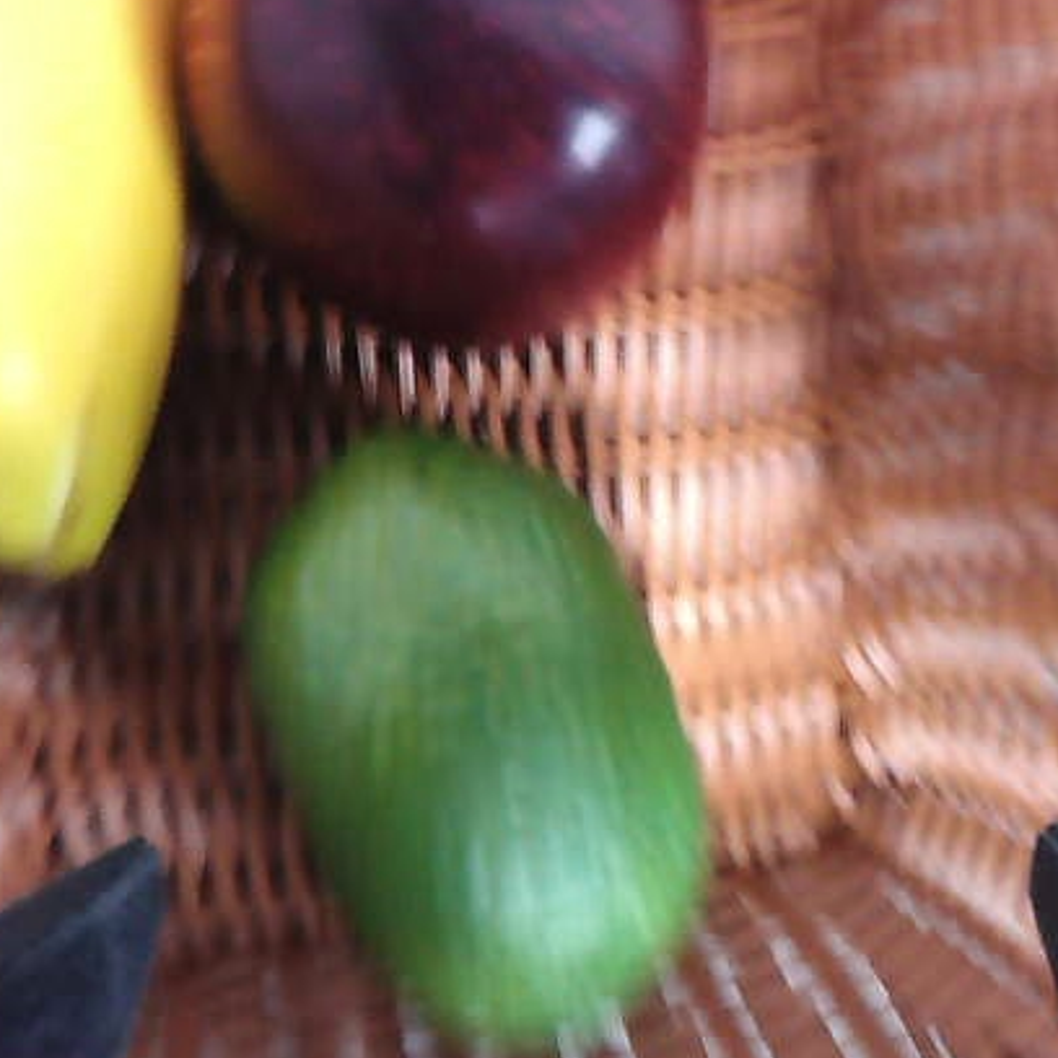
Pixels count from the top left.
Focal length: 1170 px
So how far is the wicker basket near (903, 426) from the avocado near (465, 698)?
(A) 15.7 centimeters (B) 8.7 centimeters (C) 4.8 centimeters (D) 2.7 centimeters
(B) 8.7 centimeters
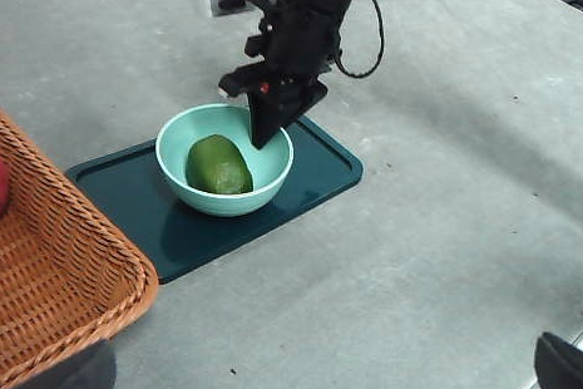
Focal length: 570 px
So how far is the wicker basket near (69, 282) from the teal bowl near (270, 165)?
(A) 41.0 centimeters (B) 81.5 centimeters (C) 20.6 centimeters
(C) 20.6 centimeters
